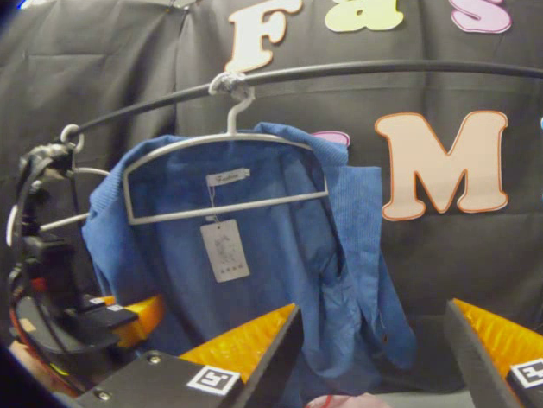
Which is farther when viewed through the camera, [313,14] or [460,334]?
[313,14]

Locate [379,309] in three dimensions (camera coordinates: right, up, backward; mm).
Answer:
(155, -190, -377)

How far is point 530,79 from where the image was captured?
15.99 inches

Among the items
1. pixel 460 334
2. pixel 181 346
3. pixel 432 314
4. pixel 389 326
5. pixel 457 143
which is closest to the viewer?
pixel 460 334

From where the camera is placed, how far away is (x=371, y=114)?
638mm

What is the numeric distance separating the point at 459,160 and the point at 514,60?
38.0 centimetres

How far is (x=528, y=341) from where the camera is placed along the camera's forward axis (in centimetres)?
6.0

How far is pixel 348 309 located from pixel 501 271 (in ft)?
1.707

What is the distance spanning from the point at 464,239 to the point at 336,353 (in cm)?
47.5

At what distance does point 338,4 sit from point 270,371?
947 millimetres

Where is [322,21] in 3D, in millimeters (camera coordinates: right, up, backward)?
(95, 624, -662)

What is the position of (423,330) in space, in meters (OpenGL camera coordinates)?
(0.437, -0.468, -0.690)

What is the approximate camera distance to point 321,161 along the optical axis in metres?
0.362

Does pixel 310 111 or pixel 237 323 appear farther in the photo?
pixel 310 111

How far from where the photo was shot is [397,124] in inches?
23.43

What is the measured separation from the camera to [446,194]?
580 mm

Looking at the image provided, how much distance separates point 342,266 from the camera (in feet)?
1.346

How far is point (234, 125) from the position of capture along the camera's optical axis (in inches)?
13.19

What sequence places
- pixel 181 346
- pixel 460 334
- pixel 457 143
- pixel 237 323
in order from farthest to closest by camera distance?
pixel 457 143, pixel 237 323, pixel 181 346, pixel 460 334

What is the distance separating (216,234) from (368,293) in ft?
0.726

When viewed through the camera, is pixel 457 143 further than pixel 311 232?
Yes

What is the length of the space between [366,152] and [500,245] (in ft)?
1.543

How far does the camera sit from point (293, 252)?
37.8 cm
